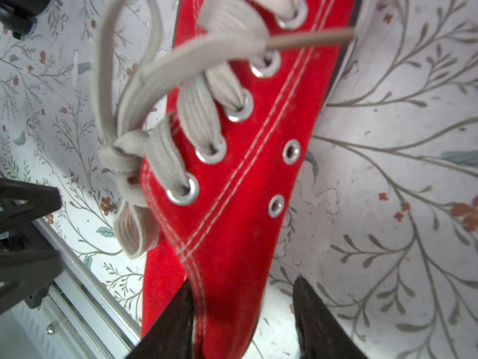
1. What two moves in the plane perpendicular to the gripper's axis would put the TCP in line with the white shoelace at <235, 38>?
Shift 0.004 m to the left and 0.096 m up.
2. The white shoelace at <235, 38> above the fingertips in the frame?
Yes.
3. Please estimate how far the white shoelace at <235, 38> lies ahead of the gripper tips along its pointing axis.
1 centimetre.
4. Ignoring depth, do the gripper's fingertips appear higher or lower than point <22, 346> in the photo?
The gripper's fingertips are higher in the photo.
